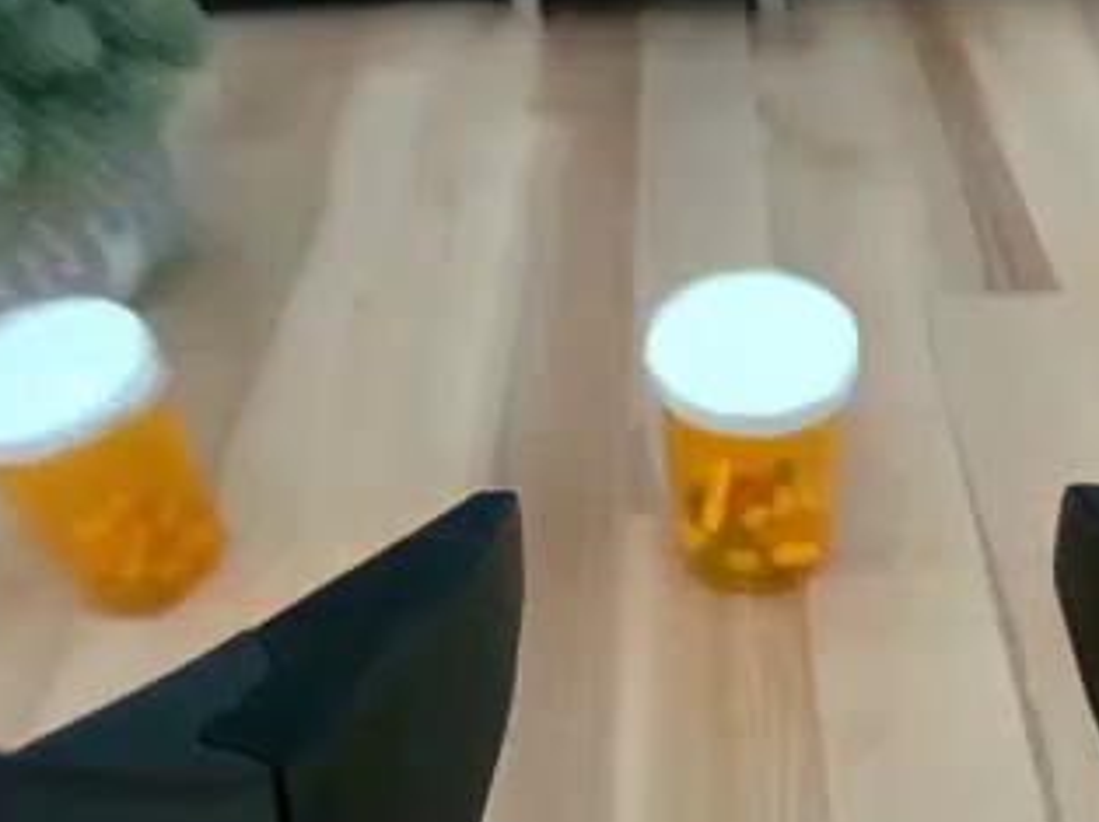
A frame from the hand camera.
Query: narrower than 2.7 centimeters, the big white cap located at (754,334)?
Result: no
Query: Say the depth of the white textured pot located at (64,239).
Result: Its depth is about 32.2 centimeters.
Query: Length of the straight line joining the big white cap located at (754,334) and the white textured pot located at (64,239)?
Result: My estimate is 21.1 centimeters.
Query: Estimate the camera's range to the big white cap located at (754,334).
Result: I'd estimate 24.4 centimeters.
